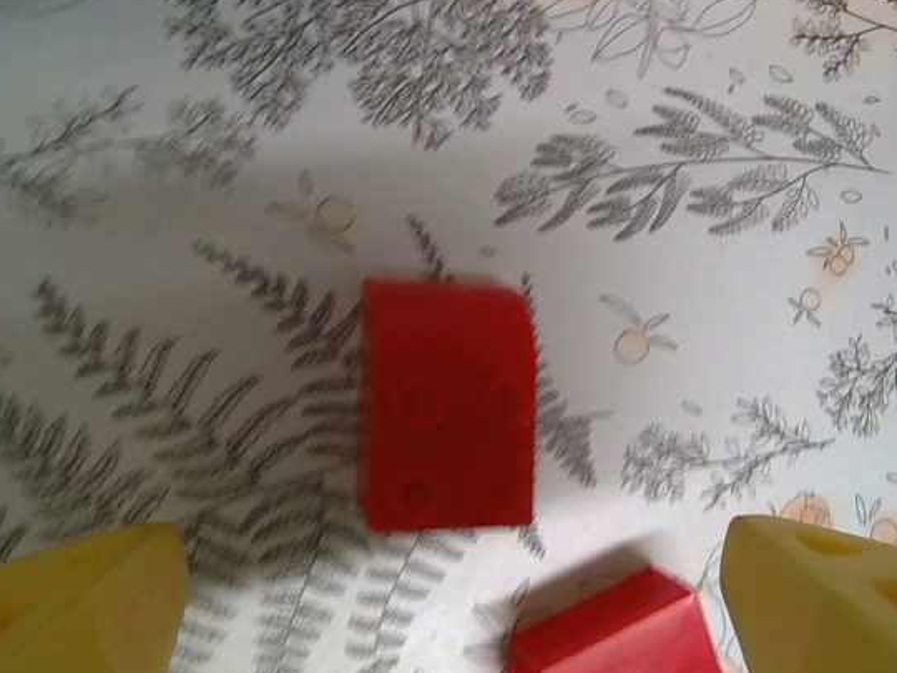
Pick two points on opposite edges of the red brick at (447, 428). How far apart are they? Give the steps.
Real span ≈ 4.8 cm
Endpoints: (447, 280), (447, 529)
Apparent span = 529 - 280 = 249 px
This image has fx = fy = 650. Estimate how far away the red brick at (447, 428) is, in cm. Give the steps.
Depth = focal length × real span / apparent span = 650 × 4.8 / 249 = 12.5 cm
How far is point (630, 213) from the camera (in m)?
0.151
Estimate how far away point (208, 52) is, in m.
0.129
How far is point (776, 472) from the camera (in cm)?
15.8
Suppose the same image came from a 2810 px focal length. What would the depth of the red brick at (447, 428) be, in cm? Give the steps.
Depth = focal length × real span / apparent span = 2810 × 4.8 / 249 = 54.2 cm
